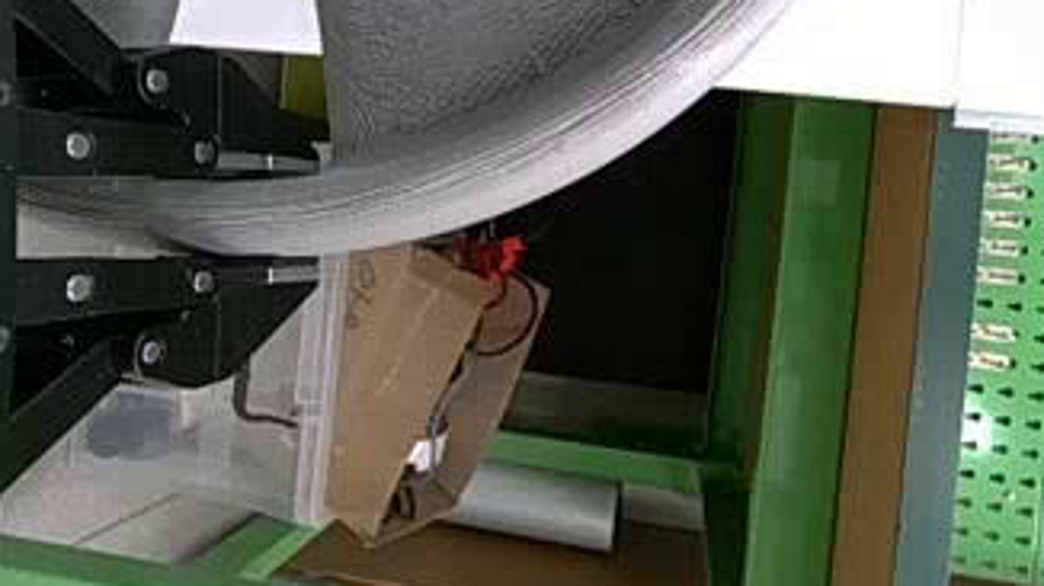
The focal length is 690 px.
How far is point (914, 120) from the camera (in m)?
0.446
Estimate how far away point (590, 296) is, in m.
1.337
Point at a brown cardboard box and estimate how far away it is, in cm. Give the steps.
Position in the image: (421, 305)
Edge pixels: (369, 543), (453, 267)
Size in pixels = √((453 - 369)² + (543 - 267)²) = 288 px
True size ≈ 29.9 cm
Depth = focal length · true size / size in pixels = 690 · 29.9 / 288 = 71.6 cm
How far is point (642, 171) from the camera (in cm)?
133.9
